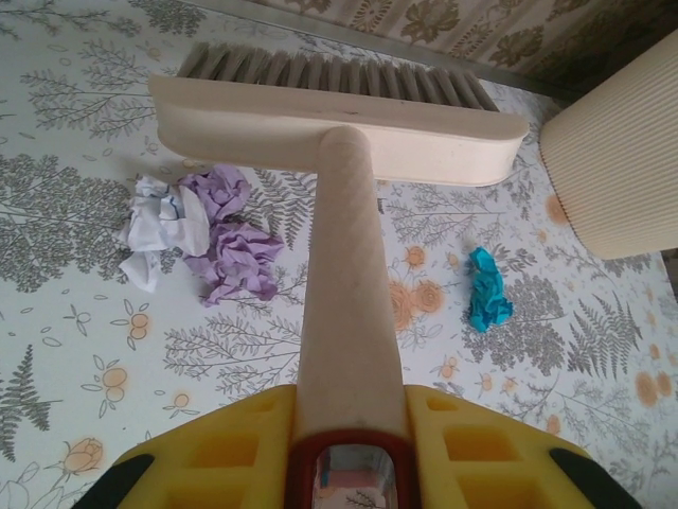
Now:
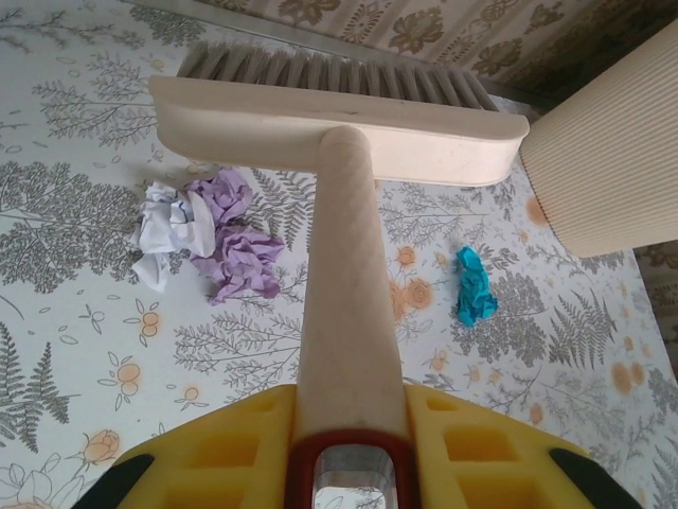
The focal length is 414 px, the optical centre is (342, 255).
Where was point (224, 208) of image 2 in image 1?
[220, 204]
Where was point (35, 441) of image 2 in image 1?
[12, 449]
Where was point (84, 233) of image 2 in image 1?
[71, 230]
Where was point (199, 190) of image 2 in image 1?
[193, 185]
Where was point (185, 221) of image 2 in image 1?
[176, 217]
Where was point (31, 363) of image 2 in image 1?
[10, 366]
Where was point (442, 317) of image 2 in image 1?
[452, 322]
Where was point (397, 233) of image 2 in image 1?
[406, 232]
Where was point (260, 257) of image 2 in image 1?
[257, 256]
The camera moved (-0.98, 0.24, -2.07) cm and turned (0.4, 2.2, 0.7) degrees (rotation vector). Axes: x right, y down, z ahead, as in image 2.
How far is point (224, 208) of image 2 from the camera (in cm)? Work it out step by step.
Match in image 1: (220, 204)
Lens distortion: small
With the camera's turn undone = (220, 204) rotated by (-0.4, -2.2, -0.7) degrees = (202, 208)
Parallax in x = 202 - 224 = -22 px
Pixels from centre = 202 - 342 = -140 px
Depth = (focal length × move right - pixels from centre × move ahead) / parallax = (414 × (-0.98) - (-140) × (-2.07)) / (-22) = (-405.72 - 289.8) / (-22) = -695.52 / (-22) = 31.6 cm
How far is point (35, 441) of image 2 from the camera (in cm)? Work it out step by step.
Match in image 1: (12, 449)
Lens distortion: small
With the camera's turn undone = (12, 449) rotated by (-0.4, -2.2, -0.7) degrees = (-13, 463)
Parallax in x = -13 - 35 = -48 px
Pixels from centre = -13 - 342 = -355 px
Depth = (focal length × move right - pixels from centre × move ahead) / parallax = (414 × (-0.98) - (-355) × (-2.07)) / (-48) = (-405.72 - 734.85) / (-48) = -1140.57 / (-48) = 23.8 cm
